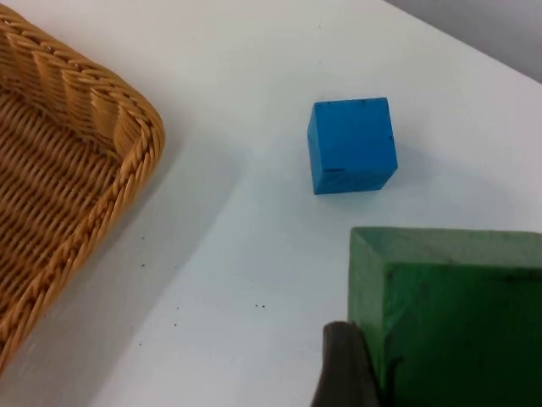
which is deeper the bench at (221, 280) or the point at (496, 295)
bench at (221, 280)

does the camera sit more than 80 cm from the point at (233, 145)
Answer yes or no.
No

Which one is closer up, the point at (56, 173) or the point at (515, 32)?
point at (56, 173)

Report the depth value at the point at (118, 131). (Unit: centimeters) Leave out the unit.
33.9

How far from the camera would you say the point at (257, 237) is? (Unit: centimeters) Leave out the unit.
36.3

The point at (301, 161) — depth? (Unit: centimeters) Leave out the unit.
37.9

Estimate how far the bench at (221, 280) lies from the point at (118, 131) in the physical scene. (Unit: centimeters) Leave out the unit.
12.0

